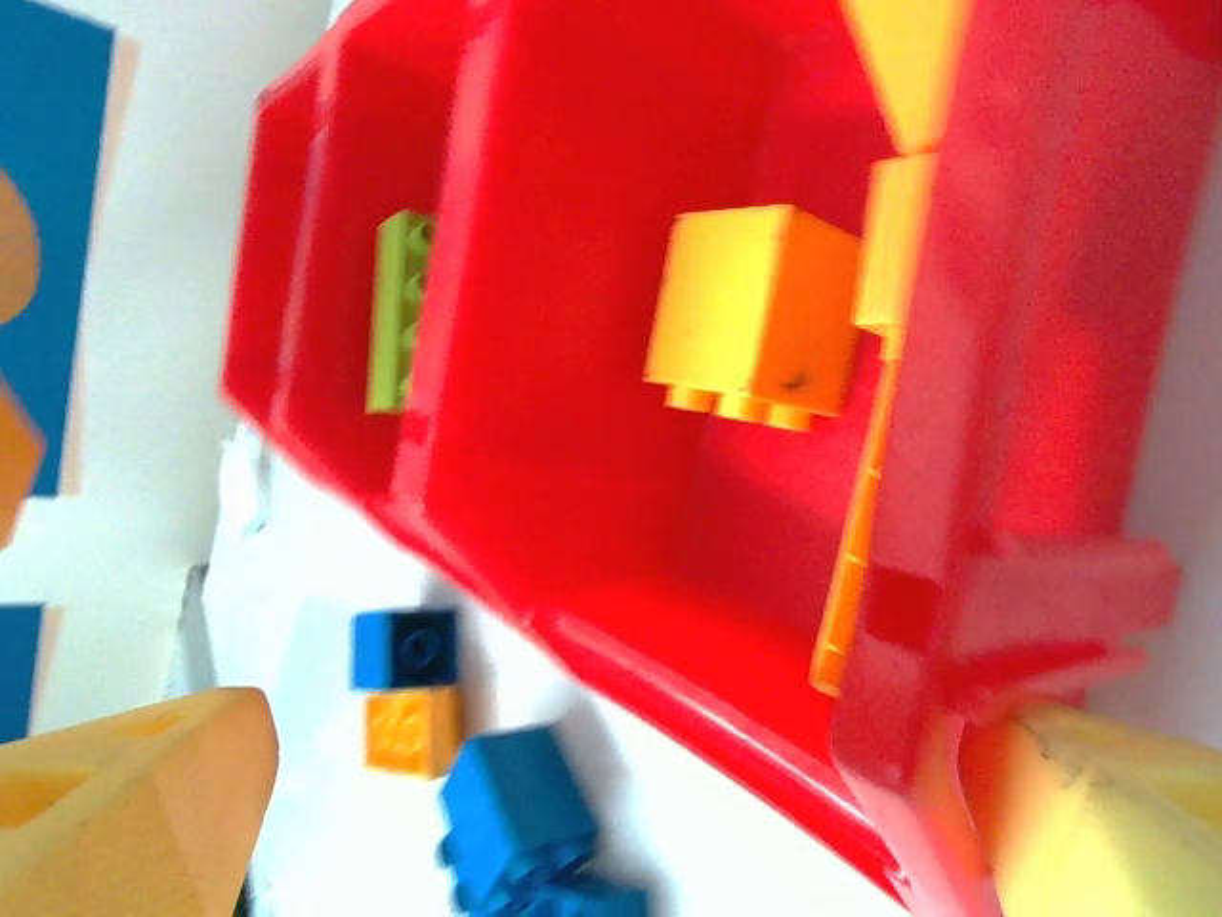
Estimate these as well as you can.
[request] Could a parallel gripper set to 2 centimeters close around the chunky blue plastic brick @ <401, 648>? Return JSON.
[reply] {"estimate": false}
